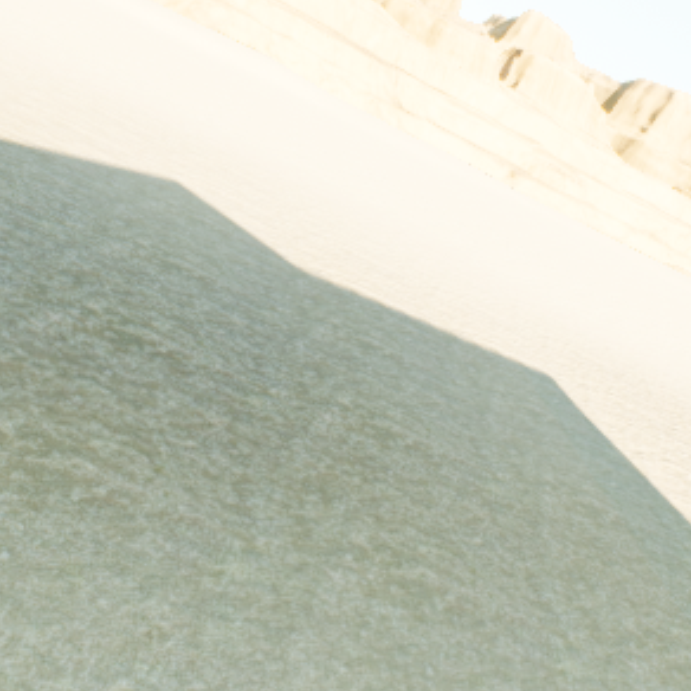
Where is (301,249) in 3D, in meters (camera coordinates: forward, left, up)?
(19.23, 0.98, 2.12)

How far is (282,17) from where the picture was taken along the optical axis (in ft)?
254

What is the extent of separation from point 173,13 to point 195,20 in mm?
3659

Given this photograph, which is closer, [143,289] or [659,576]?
[659,576]

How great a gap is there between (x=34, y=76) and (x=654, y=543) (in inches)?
833

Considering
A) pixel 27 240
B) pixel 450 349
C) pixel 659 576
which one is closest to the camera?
pixel 659 576

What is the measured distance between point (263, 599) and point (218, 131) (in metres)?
26.0

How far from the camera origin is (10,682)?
15.7 feet

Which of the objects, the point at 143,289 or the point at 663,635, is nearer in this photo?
the point at 663,635

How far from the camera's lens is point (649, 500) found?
43.8 ft

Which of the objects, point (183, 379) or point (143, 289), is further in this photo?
point (143, 289)

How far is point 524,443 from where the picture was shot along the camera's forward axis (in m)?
13.3

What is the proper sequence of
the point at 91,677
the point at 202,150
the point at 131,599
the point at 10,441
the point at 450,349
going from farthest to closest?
the point at 202,150, the point at 450,349, the point at 10,441, the point at 131,599, the point at 91,677

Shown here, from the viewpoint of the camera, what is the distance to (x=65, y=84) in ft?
82.2

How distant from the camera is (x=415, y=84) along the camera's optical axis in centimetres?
8612

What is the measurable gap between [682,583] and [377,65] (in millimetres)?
77563

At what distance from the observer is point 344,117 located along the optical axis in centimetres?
6488

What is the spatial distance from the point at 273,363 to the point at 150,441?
147 inches

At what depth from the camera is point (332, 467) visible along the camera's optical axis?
9418 millimetres

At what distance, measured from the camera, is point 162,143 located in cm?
2349

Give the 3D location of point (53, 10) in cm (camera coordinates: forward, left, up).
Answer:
(4103, 1365, 1526)

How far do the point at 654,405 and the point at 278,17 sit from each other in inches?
2588

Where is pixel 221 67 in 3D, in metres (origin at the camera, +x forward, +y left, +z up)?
(56.15, 8.00, 17.82)
